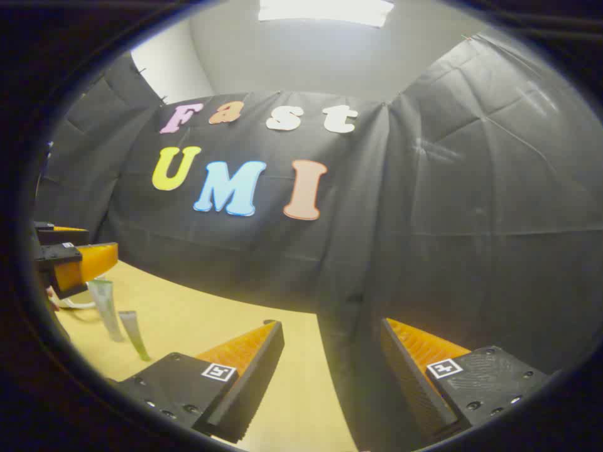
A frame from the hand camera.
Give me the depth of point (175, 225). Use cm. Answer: 81.8 centimetres
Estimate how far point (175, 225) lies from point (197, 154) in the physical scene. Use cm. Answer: 41.3 centimetres
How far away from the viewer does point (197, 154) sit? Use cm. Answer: 87.3 centimetres
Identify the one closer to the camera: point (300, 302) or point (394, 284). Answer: point (394, 284)
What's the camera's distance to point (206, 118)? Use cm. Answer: 90.6 centimetres
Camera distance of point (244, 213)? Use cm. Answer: 83.9 centimetres
